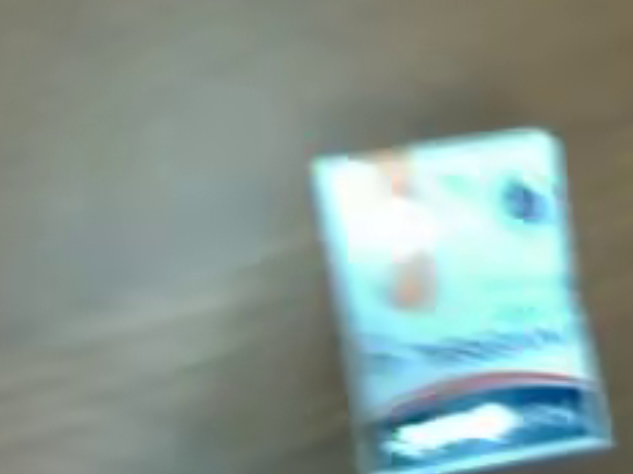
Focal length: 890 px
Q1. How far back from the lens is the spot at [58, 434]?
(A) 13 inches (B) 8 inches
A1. (A) 13 inches

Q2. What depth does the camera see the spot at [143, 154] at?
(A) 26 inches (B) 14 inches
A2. (B) 14 inches

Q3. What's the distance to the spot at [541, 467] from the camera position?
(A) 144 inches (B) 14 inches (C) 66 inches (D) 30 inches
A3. (B) 14 inches

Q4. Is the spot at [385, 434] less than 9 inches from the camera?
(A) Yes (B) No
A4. (B) No

